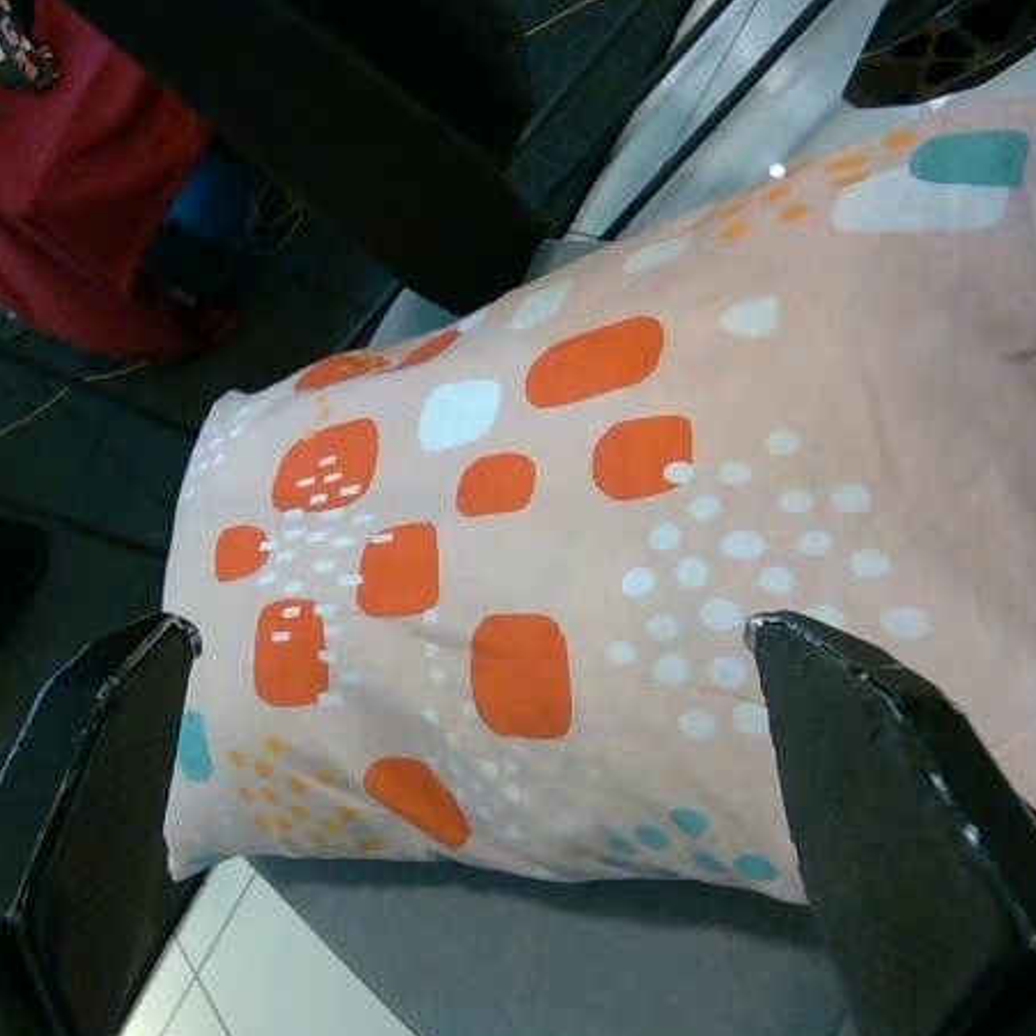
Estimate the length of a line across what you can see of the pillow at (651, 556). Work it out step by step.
Actual span ~ 35.5 cm
Endpoints: (651, 237), (651, 874)
Span in the image = 874 - 237 = 637 px
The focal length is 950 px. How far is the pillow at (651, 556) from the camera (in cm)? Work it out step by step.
Distance = focal length * actual span / span in the image = 950 * 35.5 / 637 = 52.9 cm
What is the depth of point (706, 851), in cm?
43.1
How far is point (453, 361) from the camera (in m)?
0.607
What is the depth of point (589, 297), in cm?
55.6
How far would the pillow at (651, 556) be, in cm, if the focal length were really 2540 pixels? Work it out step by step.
Distance = focal length * actual span / span in the image = 2540 * 35.5 / 637 = 141.6 cm
